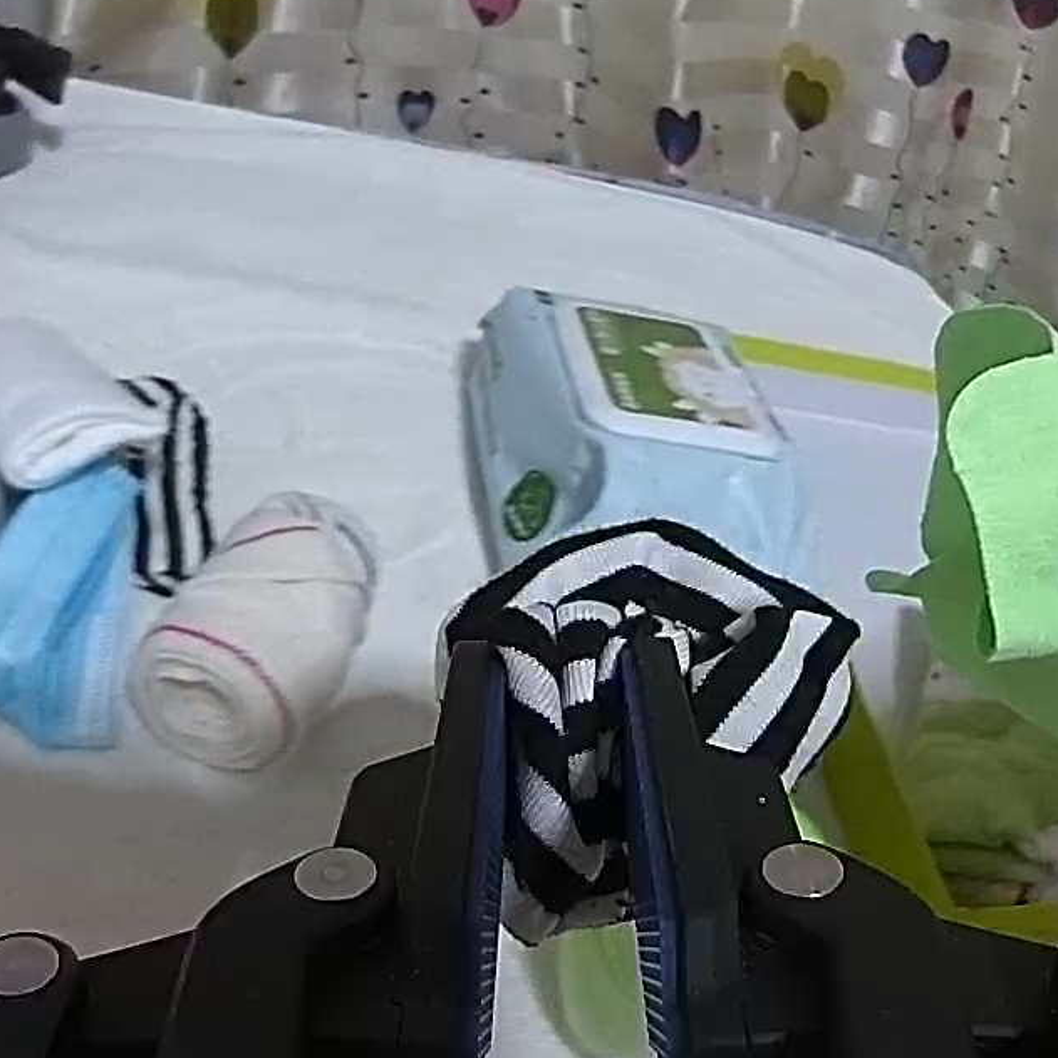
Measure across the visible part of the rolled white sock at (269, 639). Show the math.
Actual span ≈ 4.7 cm
Edges: (191, 579), (338, 693)
Span in the image = √((338 − 191)² + (693 − 579)²) = 186 px
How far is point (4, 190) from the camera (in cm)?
46.1
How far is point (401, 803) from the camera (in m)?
0.093
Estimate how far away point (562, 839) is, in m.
0.110
